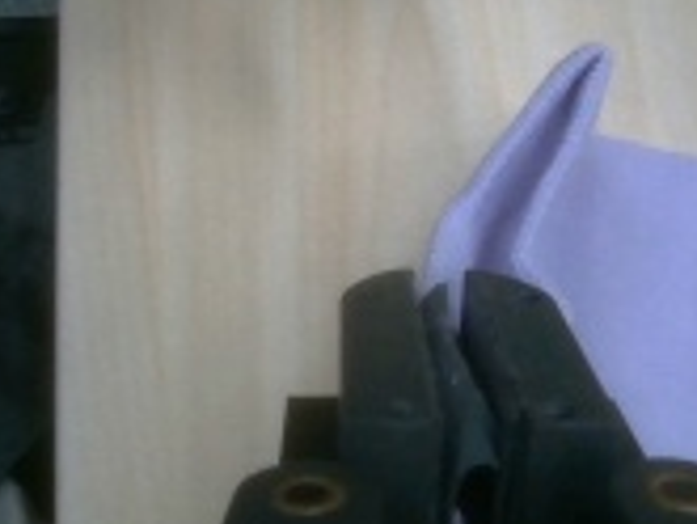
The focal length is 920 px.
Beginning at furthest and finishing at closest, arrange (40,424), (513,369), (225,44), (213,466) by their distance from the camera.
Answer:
(40,424), (225,44), (213,466), (513,369)

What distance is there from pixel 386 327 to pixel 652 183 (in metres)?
0.096

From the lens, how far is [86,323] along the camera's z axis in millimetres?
159

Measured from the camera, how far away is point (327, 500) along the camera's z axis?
0.070 metres

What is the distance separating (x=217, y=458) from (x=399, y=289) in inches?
2.57

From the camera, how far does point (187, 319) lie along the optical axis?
160mm

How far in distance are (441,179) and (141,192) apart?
0.054m

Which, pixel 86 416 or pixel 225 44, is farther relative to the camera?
pixel 225 44

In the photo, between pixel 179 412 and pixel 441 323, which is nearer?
pixel 441 323

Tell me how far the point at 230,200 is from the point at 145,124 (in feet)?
0.071

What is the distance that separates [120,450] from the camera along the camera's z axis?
0.504ft

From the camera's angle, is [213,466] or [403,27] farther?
[403,27]

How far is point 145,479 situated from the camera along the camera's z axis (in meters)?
0.152

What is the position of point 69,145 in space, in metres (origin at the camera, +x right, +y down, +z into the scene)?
(-0.051, -0.021, 0.168)

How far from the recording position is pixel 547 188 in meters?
0.153

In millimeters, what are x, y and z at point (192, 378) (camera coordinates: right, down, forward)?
(-27, 20, 157)

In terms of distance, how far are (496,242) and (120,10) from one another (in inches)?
3.36

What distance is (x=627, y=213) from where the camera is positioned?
0.168m

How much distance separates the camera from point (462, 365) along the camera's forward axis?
9.0 cm

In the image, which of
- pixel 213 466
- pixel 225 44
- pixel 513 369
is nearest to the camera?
pixel 513 369

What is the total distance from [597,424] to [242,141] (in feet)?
0.358

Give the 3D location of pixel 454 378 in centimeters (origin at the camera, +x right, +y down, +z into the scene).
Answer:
(1.0, 1.1, 8.8)

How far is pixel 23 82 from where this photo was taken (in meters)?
0.320
